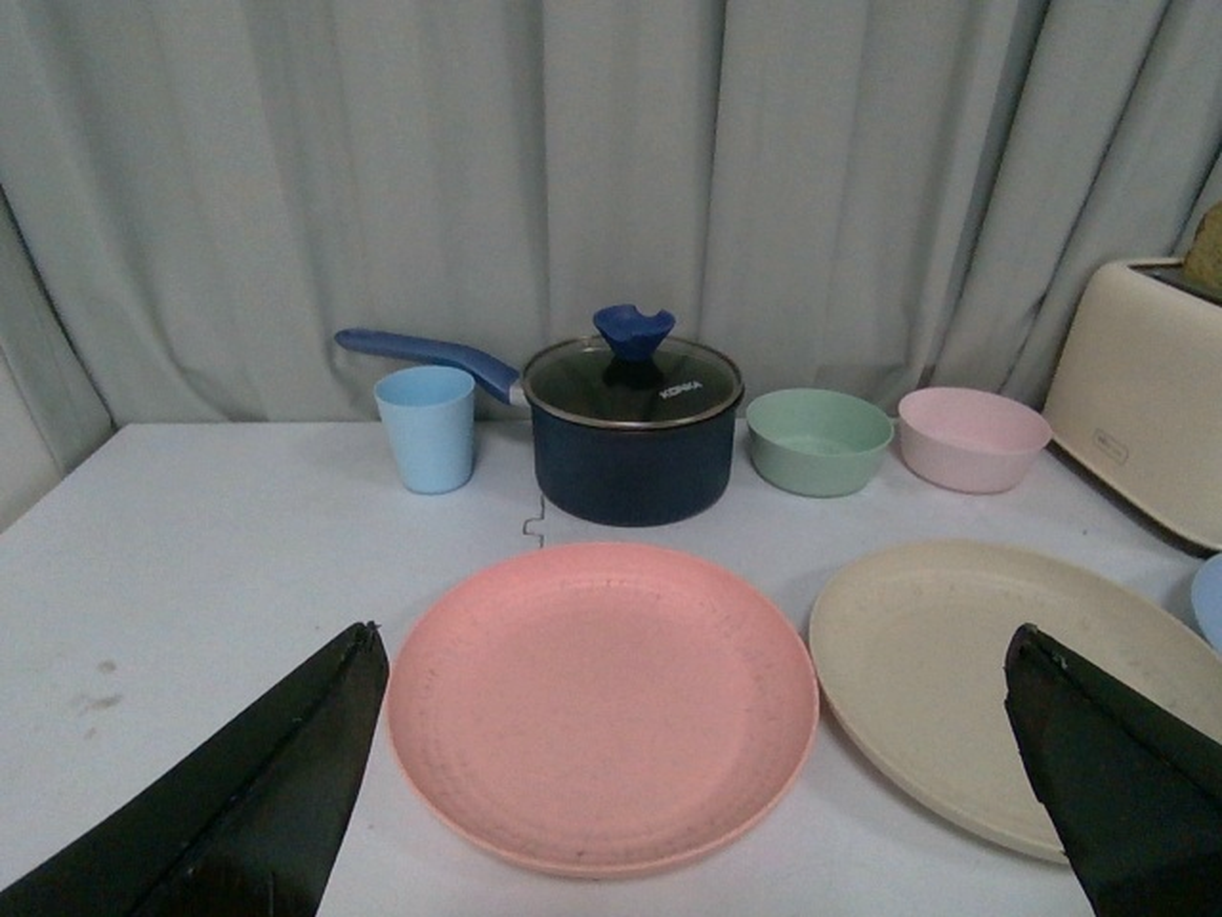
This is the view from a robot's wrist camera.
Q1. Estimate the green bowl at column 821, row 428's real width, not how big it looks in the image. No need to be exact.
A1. about 111 millimetres

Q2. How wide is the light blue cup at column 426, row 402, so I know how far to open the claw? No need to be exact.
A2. about 64 millimetres

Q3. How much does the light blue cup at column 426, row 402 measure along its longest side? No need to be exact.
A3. about 103 millimetres

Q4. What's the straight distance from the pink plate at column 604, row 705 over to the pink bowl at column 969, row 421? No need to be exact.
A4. about 445 millimetres

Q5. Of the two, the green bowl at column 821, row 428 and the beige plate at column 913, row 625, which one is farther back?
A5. the green bowl

